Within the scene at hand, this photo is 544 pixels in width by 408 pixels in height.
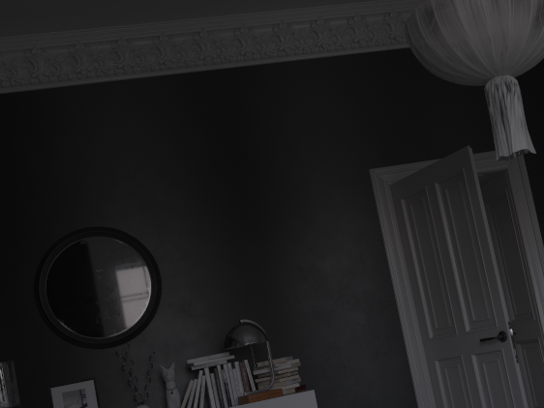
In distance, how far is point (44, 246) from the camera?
656cm

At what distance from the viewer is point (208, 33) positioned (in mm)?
7065

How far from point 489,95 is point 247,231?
310 cm

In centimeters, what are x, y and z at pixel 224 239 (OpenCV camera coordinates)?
(-37, 28, 678)

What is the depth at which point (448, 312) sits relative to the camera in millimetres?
6536

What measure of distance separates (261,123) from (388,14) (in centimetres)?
146

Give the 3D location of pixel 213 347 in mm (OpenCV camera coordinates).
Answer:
(-451, 1106, 6588)

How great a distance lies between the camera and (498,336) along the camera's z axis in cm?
591

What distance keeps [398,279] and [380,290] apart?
0.17 metres

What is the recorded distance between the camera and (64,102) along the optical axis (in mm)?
6820

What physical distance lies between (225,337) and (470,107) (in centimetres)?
288

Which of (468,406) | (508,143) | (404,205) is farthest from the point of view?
(404,205)

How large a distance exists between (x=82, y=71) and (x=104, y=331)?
2.01 m

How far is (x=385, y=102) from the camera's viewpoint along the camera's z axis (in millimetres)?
7241

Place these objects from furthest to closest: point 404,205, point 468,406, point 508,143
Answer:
1. point 404,205
2. point 468,406
3. point 508,143

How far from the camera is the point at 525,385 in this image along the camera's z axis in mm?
7537

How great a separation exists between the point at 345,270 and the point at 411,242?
0.59m

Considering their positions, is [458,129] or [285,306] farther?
[458,129]

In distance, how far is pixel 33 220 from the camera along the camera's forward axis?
6.59m

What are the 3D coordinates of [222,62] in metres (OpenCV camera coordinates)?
(-0.39, -1.13, 7.06)

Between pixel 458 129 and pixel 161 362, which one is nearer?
pixel 161 362

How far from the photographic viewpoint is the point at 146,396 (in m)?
6.15
